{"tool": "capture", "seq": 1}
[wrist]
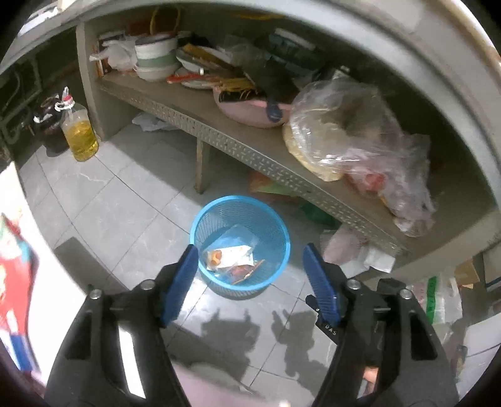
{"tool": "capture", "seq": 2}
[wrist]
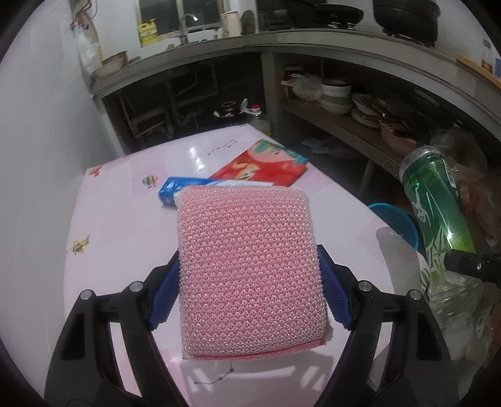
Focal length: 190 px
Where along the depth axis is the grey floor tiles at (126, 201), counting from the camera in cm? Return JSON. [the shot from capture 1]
{"answer_cm": 66.1}
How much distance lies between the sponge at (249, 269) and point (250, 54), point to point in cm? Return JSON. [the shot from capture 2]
{"answer_cm": 152.6}
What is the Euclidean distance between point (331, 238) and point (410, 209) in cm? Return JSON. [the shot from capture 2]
{"answer_cm": 71.2}
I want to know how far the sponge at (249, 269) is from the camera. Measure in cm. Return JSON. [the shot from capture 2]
{"answer_cm": 9.1}
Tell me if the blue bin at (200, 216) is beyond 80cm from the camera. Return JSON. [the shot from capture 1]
{"answer": false}
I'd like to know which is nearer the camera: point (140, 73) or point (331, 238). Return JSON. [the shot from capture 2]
{"answer": "point (331, 238)"}
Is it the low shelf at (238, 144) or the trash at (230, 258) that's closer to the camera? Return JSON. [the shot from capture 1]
{"answer": "low shelf"}
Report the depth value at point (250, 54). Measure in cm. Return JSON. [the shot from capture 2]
{"answer_cm": 114.0}
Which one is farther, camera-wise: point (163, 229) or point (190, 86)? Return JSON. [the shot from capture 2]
{"answer": "point (190, 86)"}
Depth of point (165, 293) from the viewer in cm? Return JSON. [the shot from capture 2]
{"answer_cm": 7.4}
